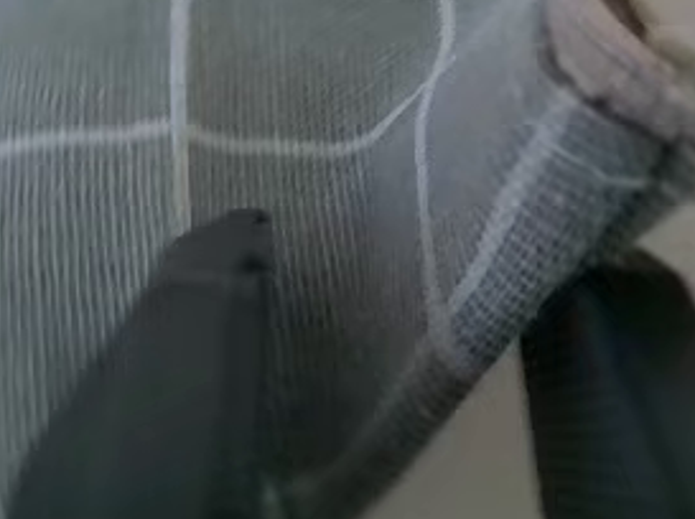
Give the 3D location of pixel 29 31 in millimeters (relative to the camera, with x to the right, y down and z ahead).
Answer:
(-45, -32, 138)

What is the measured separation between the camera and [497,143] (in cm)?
7.7

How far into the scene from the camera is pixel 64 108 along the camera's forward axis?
0.13m

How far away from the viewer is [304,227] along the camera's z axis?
4.48 inches

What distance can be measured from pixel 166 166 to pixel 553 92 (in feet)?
0.20

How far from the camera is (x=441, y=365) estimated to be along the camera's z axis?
0.09 m

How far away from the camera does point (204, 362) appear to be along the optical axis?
0.07 metres

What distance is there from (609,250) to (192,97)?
69 millimetres

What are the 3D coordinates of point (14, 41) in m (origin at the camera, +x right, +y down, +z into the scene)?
(-0.047, -0.031, 0.138)

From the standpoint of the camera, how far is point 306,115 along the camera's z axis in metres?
0.13

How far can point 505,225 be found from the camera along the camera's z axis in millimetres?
77

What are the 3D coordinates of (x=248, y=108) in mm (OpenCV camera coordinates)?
(-13, -19, 127)

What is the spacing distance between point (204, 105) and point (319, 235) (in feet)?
0.09

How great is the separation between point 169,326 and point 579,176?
0.03m

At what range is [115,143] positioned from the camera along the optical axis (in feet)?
0.40

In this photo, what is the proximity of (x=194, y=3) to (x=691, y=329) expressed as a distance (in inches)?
3.56

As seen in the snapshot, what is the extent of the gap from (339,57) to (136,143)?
29mm

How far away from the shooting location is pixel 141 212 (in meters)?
0.12
